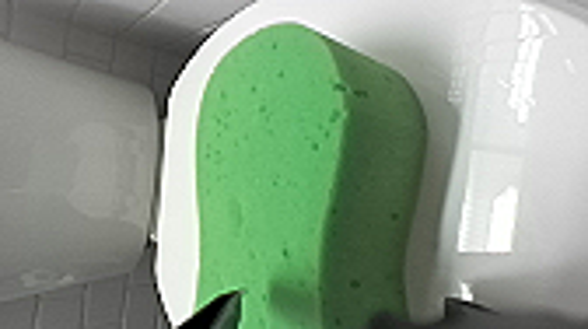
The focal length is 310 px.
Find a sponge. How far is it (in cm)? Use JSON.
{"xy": [313, 131], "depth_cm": 11.8}
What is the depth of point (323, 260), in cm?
11.2
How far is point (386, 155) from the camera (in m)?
0.126
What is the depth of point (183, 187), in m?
0.342
